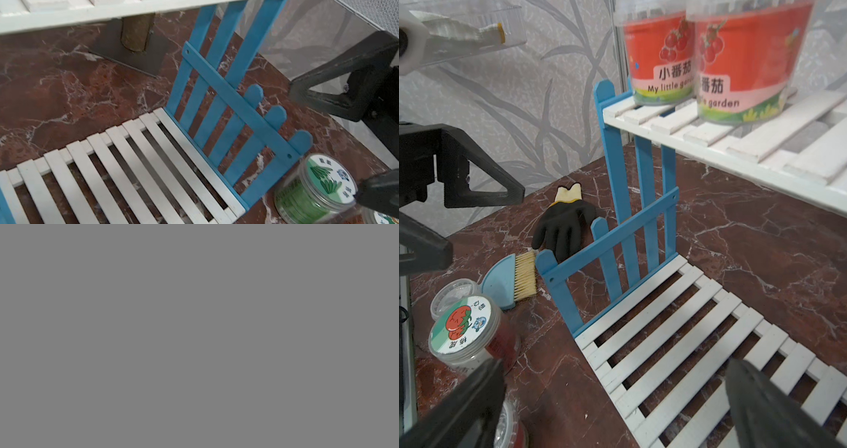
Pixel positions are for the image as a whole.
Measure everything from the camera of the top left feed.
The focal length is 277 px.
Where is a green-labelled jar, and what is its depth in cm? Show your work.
Pixel: (311, 192)
Edge pixels: (281, 216), (345, 169)
Size in the image = √((345 − 281)² + (216 − 169)²) = 79 px
Physical size ≈ 11.5 cm
Distance from the camera = focal length × physical size ÷ size in the image = 277 × 11.5 ÷ 79 = 40.3 cm
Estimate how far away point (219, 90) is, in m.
0.367
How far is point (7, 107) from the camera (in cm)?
42.1
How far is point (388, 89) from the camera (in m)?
0.218
